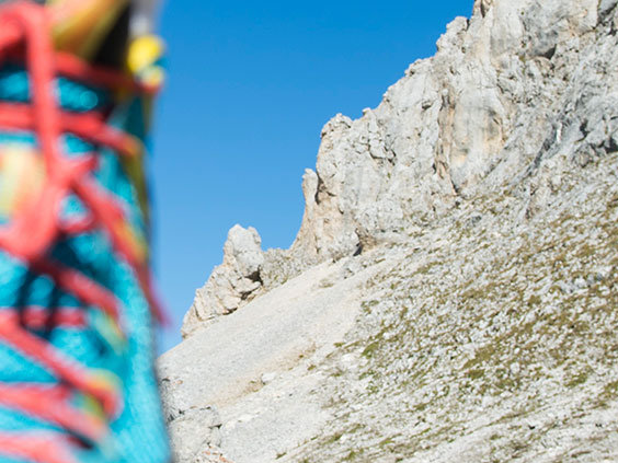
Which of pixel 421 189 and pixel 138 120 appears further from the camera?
pixel 421 189

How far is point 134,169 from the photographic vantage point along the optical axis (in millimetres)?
1408

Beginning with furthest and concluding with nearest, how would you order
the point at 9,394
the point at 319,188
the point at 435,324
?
the point at 319,188, the point at 435,324, the point at 9,394

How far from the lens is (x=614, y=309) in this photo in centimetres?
1794

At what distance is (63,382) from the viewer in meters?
1.29

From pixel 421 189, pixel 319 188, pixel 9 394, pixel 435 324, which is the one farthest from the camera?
pixel 319 188

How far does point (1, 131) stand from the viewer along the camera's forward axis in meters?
1.28

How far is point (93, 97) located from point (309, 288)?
32.2 meters

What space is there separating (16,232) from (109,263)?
0.15m

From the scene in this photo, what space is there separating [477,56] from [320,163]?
9784 mm

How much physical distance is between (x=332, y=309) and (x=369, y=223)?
7.90 meters

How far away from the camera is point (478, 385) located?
18075 millimetres

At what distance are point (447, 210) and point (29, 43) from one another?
1298 inches

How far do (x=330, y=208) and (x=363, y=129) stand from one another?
3.64 m

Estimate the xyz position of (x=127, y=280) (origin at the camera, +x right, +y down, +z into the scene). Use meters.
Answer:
(-0.23, 0.06, 1.40)

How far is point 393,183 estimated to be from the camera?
42490mm

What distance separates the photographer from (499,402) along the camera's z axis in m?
16.9

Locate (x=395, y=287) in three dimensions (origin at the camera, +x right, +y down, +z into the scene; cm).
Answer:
(182, 123, 2671)

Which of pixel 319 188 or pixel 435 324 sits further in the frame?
pixel 319 188

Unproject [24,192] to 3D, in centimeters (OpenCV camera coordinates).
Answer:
(-32, -4, 126)

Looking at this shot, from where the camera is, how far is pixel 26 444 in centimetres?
120

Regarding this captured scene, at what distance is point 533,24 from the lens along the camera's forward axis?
1502 inches

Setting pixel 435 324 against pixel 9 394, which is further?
pixel 435 324
